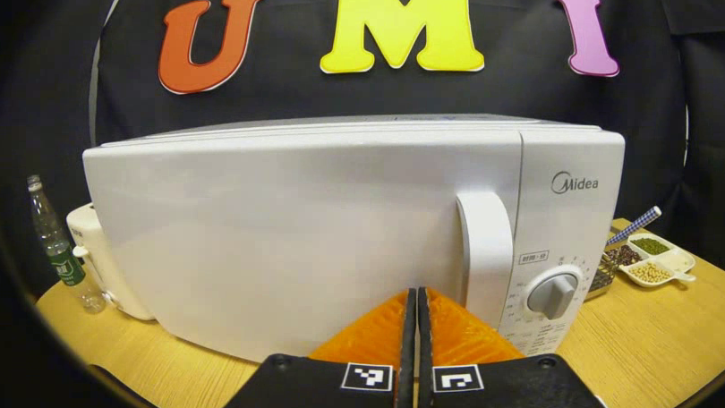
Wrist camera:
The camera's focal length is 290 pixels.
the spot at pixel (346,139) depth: 12.0 centimeters.
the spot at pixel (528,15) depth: 41.0 centimeters.
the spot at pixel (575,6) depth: 36.6 centimeters.
